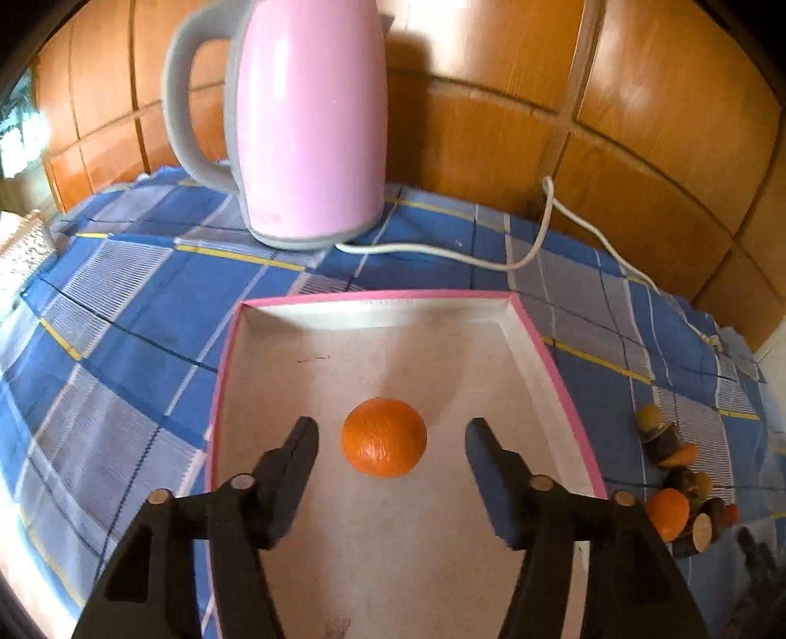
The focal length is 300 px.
1. Imagine sliding the pink kettle near <315, 118> to where the orange near <383, 438> is: how far left/right, up/down and forward/back does it go, by the camera's axes? A rough figure will do.
51mm right, 199mm down, 47mm back
2. Looking at the gripper camera image, is the orange near <383, 438> wider than 59mm? Return a boolean.
false
